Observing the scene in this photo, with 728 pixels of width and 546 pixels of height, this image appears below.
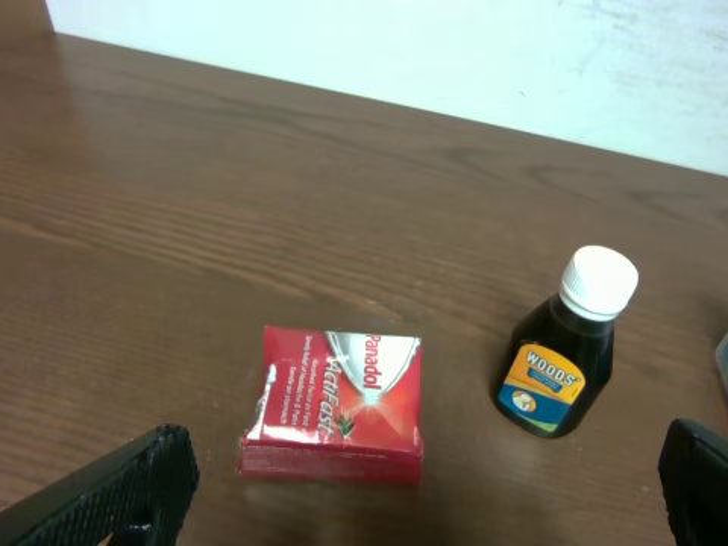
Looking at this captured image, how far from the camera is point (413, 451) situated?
228 millimetres

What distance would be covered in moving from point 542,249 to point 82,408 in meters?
0.335

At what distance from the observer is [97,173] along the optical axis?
43.1 centimetres

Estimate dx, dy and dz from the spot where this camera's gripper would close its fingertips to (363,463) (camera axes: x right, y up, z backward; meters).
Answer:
(-0.009, -0.056, -0.139)

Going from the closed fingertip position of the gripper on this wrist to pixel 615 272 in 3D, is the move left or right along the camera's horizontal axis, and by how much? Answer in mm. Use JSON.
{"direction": "right", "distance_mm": 101}

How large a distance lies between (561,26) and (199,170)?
1.283 feet

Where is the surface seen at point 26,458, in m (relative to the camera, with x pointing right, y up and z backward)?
(-0.157, -0.087, -0.247)

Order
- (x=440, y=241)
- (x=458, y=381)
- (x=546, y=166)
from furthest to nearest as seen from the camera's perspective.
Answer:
1. (x=546, y=166)
2. (x=440, y=241)
3. (x=458, y=381)

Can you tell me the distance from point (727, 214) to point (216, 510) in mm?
536

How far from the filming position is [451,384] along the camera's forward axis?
11.54 inches

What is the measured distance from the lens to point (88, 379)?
0.920ft

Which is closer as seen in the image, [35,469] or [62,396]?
[35,469]

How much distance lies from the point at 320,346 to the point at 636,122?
0.478m

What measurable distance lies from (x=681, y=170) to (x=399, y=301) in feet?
1.389

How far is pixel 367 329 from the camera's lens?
32.1 centimetres

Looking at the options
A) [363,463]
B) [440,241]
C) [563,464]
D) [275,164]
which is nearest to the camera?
[363,463]

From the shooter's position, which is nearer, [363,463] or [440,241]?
[363,463]

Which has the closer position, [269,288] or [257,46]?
[269,288]

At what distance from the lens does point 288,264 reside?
36.3cm

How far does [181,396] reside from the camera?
0.907 ft

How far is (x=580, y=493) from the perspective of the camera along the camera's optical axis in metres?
0.246

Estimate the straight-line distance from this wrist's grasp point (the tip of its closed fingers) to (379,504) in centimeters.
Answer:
16.3

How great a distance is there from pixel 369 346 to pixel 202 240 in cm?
17.5

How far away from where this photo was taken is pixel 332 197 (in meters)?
0.432

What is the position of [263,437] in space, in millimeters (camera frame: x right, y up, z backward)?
(-45, -74, -226)

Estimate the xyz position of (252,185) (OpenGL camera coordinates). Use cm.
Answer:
(-9.4, 7.5, -43.5)

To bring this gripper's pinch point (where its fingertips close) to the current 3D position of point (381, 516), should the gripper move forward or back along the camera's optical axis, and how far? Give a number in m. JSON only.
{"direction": "forward", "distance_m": 0.139}
